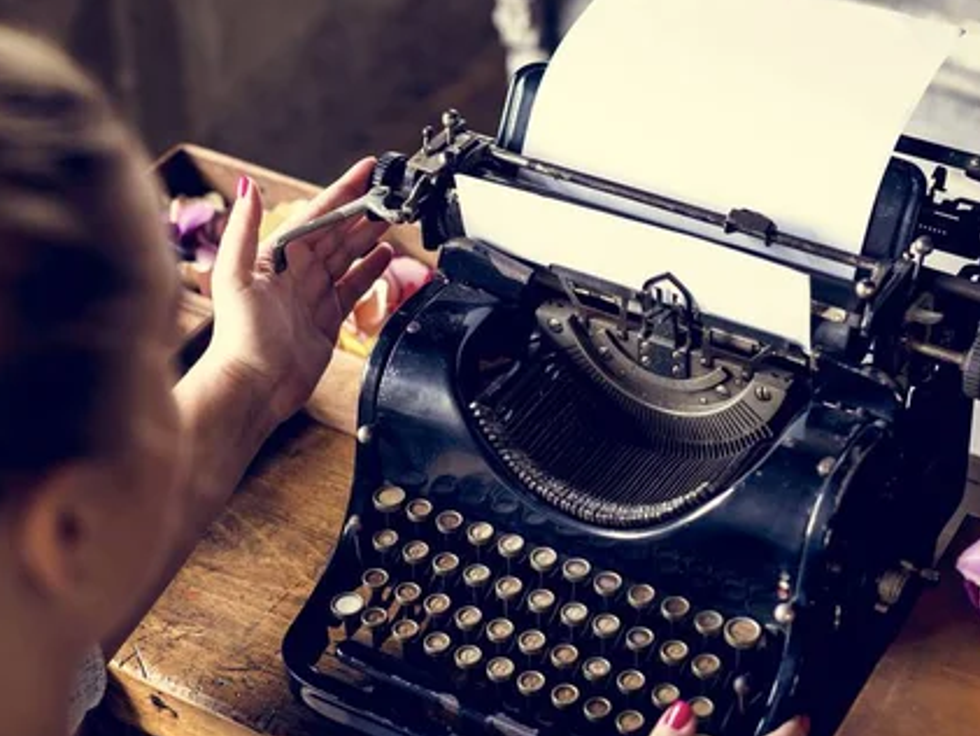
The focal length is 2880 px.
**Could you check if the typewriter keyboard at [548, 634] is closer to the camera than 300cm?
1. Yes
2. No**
1

